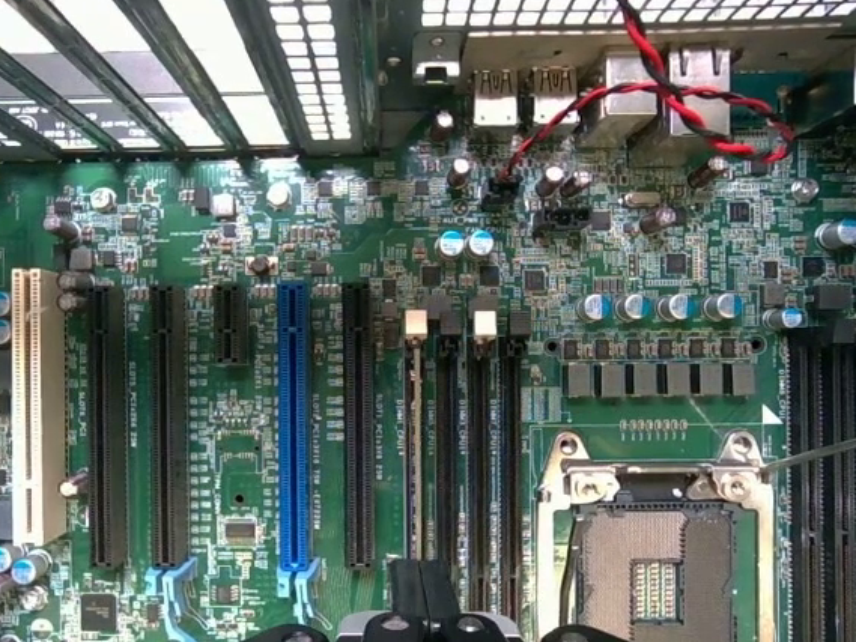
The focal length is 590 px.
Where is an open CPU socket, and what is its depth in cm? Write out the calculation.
Position in the image: (661, 561)
Endpoints: (537, 562), (772, 562)
Span in pixels = 772 − 537 = 235 px
True span ≈ 7.6 cm
Depth = focal length × true span ÷ span in pixels = 590 × 7.6 ÷ 235 = 19.1 cm
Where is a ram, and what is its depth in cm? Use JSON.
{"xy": [412, 442], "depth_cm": 19.2}
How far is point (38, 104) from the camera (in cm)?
16.8
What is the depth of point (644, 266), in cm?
19.2
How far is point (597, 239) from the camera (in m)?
0.192
